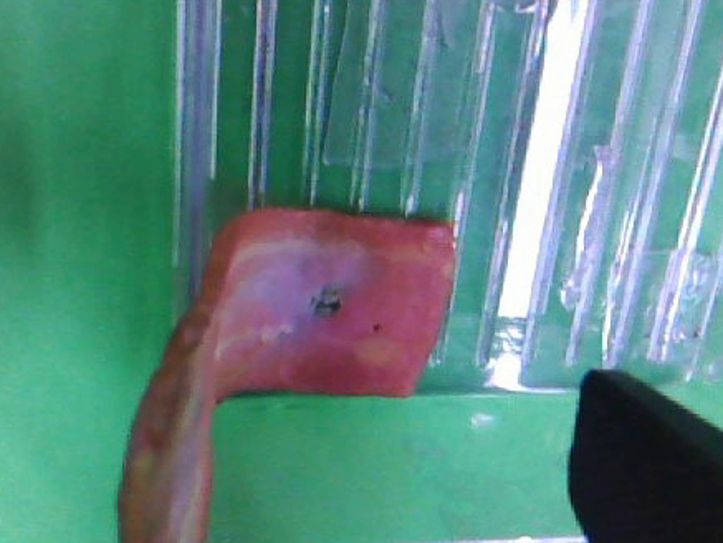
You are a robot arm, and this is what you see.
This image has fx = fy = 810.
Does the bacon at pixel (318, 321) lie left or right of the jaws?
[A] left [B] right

B

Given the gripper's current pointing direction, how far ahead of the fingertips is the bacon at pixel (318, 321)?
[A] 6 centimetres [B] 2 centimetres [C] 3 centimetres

A

